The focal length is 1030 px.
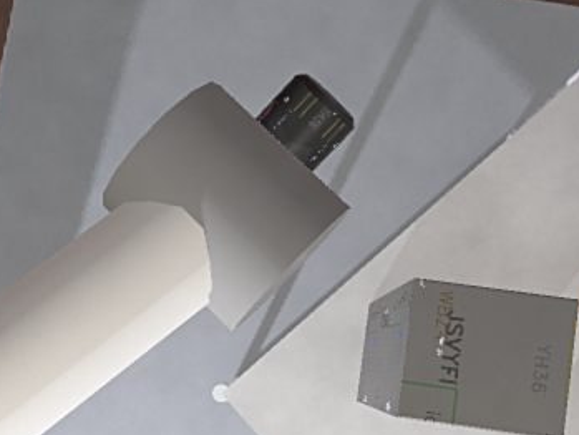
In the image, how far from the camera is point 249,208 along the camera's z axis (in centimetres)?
56.3

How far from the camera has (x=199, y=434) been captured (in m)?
1.094

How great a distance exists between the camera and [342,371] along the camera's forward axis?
675 mm

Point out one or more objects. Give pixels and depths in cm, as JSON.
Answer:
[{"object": "box", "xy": [470, 357], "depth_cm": 47.2}]

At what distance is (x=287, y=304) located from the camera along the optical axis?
3.662ft

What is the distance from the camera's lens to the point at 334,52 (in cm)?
115.7
